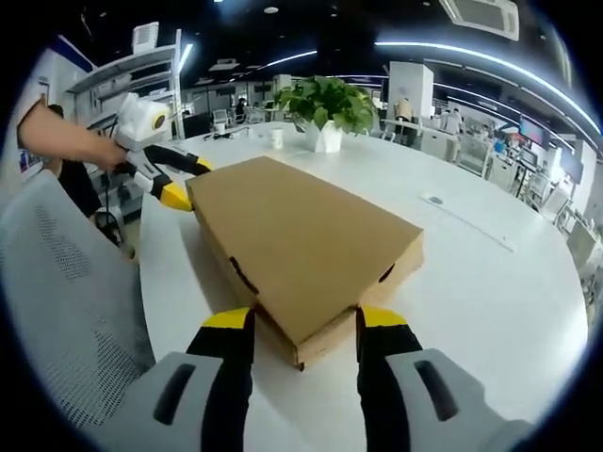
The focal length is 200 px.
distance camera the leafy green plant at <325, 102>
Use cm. Around 56.2cm.
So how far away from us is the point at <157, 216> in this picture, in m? Depth: 0.358m.
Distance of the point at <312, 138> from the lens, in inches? Roughly 27.5in.
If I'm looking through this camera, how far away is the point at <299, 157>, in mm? Estimated at 659mm.
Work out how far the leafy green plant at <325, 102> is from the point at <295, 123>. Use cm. Looks like 22.3cm.
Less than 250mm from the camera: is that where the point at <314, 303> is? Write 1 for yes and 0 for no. 1
